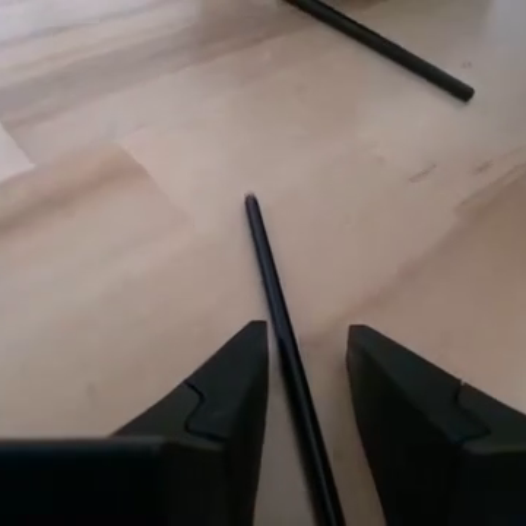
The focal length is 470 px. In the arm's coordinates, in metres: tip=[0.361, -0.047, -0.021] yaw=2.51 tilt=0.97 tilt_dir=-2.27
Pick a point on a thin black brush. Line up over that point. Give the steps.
Thin black brush: at (266, 263)
Spot straight below the gripper: (310, 349)
Offset right in the picture ≈ -0.011 m
Offset up in the picture ≈ 0.020 m
Picture right, in the arm's axes = (cos(yaw), sin(yaw)) = (cos(2.51), sin(2.51)) = (-0.807, 0.590)
Picture up, in the arm's axes = (-sin(yaw), cos(yaw)) = (-0.590, -0.807)
Move = offset right × picture right + offset up × picture up = -0.011 × (-0.807, 0.590) + 0.020 × (-0.590, -0.807) = (-0.003, -0.023) m
New position = tip + move = (0.361, -0.047) + (-0.003, -0.023) = (0.358, -0.070) m
Distance to move = √((-0.003)² + (-0.023)²) = 0.023 m
Lined up before moving (within 0.02 m)? 0.023 ≥ 0.02, so no
